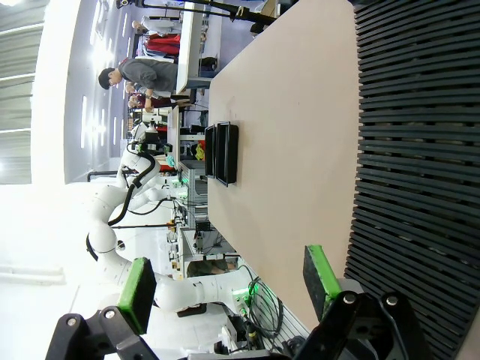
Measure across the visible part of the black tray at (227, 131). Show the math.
Real size ≈ 19.5 cm
Edge pixels: (225, 185), (227, 121)
Size in pixels = √((227 − 225)² + (185 − 121)²) = 64 px
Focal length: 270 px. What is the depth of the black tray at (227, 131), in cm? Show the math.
Depth = focal length × real size / size in pixels = 270 × 19.5 / 64 = 82.3 cm
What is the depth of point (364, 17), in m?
0.253
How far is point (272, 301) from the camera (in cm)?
89.2
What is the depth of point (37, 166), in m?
3.523
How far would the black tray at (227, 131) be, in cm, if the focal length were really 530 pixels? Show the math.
Depth = focal length × real size / size in pixels = 530 × 19.5 / 64 = 161.5 cm
